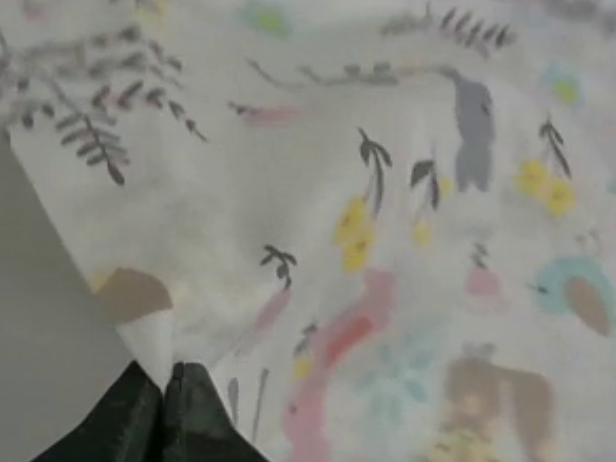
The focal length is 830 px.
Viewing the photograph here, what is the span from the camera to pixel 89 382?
0.352 meters

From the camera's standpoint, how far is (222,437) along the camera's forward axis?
10.2cm

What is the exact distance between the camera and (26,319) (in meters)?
0.345

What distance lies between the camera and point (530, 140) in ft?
1.248

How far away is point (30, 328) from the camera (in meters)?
0.345
